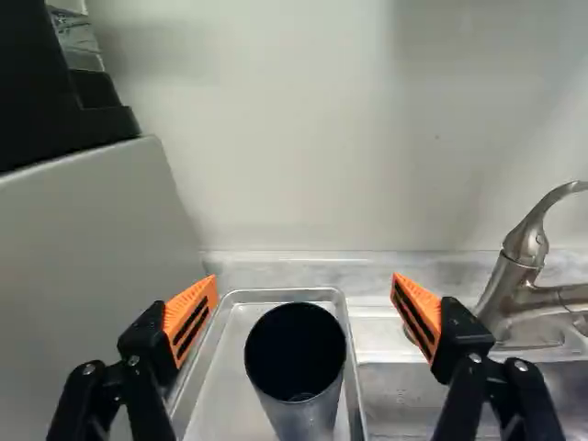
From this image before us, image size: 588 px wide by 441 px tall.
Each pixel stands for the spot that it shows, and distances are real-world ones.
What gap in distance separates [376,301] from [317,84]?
0.393 metres

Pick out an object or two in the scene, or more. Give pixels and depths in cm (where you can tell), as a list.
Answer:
- dark cup (297, 367)
- metal tray (230, 378): 32.3 cm

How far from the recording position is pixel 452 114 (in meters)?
0.311

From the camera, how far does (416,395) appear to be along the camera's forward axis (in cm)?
35.5

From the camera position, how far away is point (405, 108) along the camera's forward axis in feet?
1.021

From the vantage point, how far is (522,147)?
32.6cm

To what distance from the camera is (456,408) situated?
85 millimetres

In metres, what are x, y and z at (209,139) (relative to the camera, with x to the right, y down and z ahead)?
(-0.150, -0.143, 0.350)

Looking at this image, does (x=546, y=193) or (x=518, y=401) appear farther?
(x=546, y=193)

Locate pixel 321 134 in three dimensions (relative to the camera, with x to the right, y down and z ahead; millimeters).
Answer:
(26, -143, 335)

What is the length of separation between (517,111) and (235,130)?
40.9 centimetres

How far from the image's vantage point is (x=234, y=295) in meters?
0.445

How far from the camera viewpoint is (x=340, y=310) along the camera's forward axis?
1.318ft

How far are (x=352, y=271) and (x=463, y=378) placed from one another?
0.334 m

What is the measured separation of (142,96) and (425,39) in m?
0.399

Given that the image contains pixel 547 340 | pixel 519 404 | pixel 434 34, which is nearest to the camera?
pixel 519 404

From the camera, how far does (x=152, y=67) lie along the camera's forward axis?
1.003ft

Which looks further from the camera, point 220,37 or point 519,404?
point 220,37
